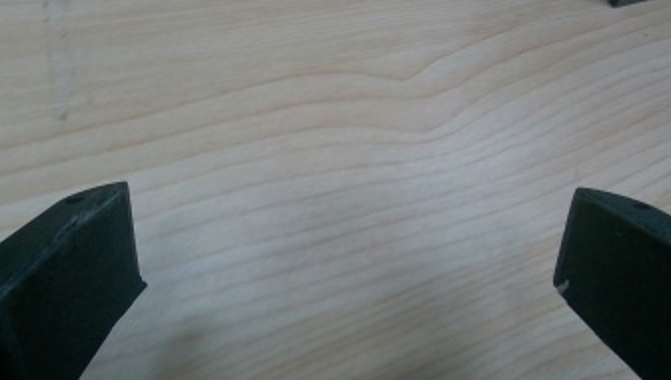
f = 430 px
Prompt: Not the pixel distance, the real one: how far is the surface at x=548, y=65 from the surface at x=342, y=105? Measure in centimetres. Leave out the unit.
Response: 8.6

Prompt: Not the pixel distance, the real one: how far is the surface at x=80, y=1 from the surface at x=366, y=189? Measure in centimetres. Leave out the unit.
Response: 13.9

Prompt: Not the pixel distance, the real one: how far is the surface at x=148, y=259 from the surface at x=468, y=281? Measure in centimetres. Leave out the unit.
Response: 8.9

